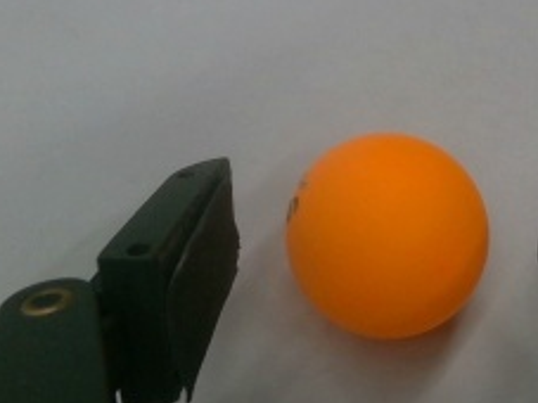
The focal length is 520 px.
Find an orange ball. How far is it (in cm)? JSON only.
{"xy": [387, 233], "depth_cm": 8.7}
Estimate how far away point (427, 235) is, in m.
0.087
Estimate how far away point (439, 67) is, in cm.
16.4
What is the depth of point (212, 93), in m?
0.149
